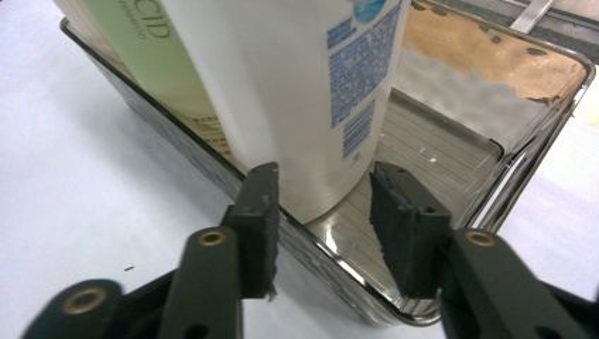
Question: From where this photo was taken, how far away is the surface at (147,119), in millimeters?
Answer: Depth: 226 millimetres.

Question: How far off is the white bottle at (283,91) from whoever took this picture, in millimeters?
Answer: Depth: 99 millimetres.

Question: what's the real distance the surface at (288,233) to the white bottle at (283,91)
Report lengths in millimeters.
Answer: I get 67 millimetres.

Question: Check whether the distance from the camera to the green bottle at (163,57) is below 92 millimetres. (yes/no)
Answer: No.

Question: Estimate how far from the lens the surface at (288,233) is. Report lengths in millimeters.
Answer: It's about 139 millimetres away.

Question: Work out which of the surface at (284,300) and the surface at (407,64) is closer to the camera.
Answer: The surface at (284,300) is the nearer one.

